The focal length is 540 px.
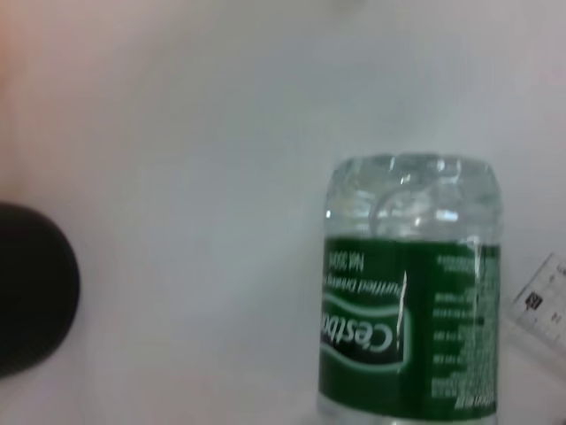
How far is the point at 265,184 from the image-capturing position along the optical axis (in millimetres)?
235

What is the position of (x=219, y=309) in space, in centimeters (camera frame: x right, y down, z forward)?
(-2.5, 4.1, 23.5)

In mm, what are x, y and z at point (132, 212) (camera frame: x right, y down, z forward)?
(-66, -1, 244)

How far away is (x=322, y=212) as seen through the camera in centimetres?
23.0

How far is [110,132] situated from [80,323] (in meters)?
0.088

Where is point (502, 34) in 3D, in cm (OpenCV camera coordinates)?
(9.2, -7.4, 22.3)

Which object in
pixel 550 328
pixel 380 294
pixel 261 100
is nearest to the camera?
pixel 380 294

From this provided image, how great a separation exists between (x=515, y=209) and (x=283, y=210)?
9.4 centimetres

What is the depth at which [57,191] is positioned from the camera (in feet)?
0.824

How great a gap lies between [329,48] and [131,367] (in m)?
0.165

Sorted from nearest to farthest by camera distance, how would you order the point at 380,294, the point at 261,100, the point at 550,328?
the point at 380,294 < the point at 550,328 < the point at 261,100

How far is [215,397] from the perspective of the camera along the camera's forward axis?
233mm

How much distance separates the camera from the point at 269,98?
0.778 feet

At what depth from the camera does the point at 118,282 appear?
243 millimetres

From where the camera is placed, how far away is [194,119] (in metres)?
0.242

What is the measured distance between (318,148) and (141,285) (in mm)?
100

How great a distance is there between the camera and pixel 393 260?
0.165 metres

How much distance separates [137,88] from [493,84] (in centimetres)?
15.4

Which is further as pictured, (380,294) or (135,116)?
(135,116)

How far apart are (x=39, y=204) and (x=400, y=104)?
0.169m

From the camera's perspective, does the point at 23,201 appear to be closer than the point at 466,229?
No

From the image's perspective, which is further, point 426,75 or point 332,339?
point 426,75

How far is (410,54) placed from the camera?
0.228m
